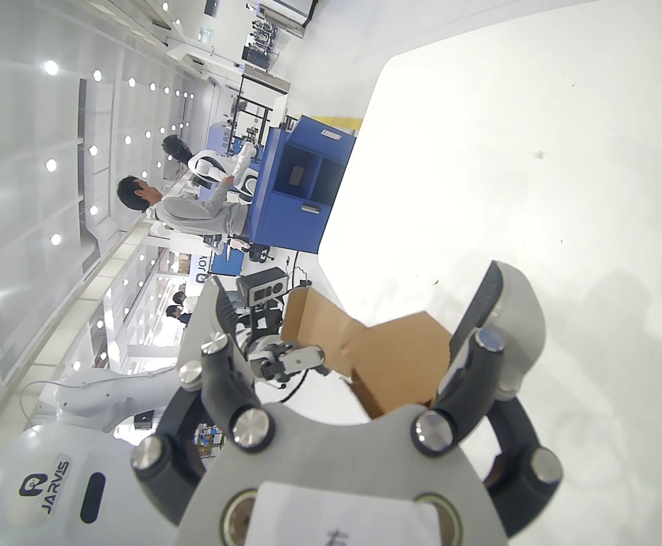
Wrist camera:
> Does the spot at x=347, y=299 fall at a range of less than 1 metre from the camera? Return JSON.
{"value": true}
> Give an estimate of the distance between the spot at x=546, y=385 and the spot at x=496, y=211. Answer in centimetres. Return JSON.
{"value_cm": 20}
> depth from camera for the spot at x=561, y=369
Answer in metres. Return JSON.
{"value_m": 0.23}
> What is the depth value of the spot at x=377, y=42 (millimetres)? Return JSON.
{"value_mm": 2260}
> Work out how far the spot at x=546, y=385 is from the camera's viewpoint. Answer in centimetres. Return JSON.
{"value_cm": 24}
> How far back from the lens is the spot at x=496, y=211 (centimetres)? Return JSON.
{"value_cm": 32}
